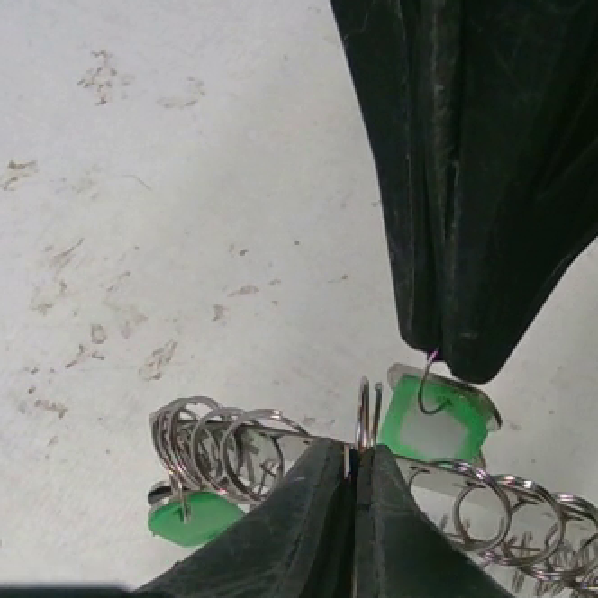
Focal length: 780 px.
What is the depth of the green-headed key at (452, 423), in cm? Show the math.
Actual size ≈ 2.1 cm
Opposite edges: (388, 407), (489, 432)
Size in pixels = √((489 − 388)² + (432 − 407)²) = 104 px
Depth = focal length × actual size / size in pixels = 780 × 2.1 / 104 = 15.8 cm
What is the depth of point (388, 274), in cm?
36.3
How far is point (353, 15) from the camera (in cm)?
10.8
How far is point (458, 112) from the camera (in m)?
0.108
